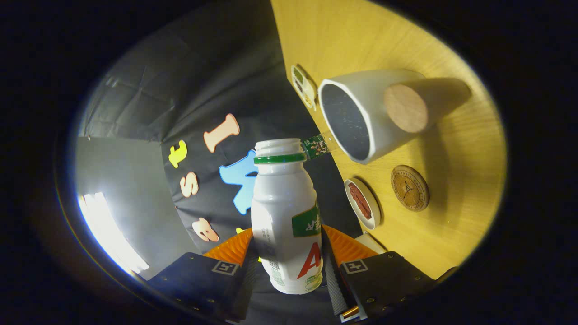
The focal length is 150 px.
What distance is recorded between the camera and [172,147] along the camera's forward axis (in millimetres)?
909

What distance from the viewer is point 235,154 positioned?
2.792ft

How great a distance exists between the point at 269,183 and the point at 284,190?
11mm

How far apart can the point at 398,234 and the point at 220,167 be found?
38.07 inches

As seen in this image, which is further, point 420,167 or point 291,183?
point 420,167

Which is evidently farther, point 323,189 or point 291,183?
point 323,189

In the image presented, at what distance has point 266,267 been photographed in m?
0.107

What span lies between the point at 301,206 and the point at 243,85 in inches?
38.10

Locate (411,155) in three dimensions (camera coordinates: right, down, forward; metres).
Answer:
(0.145, -0.017, 0.139)

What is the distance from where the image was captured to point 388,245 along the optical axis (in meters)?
0.308

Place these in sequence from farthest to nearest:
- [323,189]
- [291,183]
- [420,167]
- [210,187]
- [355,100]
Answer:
[210,187] > [323,189] > [420,167] > [291,183] > [355,100]

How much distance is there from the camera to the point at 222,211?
2.890 ft

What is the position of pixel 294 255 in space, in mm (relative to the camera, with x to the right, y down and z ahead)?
(1, 76, 94)

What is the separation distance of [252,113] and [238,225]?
81.0 cm

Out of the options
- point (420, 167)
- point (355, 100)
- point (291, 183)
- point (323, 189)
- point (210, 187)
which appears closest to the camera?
point (355, 100)

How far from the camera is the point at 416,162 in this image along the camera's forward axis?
0.133m

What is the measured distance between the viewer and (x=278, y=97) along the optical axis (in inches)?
30.75

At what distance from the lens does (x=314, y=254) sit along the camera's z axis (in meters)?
0.099

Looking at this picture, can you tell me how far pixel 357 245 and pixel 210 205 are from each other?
105.6 cm

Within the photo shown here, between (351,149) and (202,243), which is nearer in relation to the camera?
(351,149)

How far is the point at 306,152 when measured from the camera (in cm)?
38.2

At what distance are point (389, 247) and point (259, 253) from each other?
15.85 inches

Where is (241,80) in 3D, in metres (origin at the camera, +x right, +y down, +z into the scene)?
(-0.325, -0.628, 0.728)
